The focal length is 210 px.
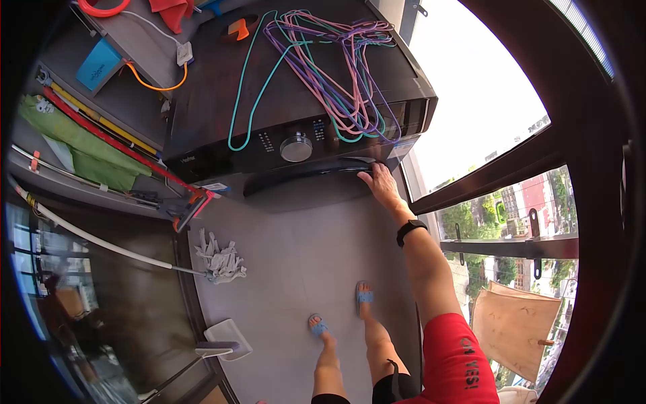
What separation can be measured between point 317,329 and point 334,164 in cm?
99.9

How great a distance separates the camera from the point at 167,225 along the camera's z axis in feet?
3.53

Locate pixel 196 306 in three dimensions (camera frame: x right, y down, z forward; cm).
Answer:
(-86.3, 77.8, 107.0)

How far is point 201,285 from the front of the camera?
1.17 meters

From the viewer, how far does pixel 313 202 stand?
104.2 centimetres

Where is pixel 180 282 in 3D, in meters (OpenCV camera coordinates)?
(-0.950, 0.592, 1.045)

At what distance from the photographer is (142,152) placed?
0.56 m

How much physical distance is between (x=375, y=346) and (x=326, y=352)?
1.093 ft

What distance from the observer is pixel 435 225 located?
82.6cm

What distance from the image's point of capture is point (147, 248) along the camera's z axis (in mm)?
920

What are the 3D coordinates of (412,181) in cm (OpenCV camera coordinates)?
(38.4, -5.3, 82.4)

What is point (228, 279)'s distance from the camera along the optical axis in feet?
3.44

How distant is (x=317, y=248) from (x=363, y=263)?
0.854 ft

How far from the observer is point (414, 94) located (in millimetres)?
336

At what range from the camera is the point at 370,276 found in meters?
1.04
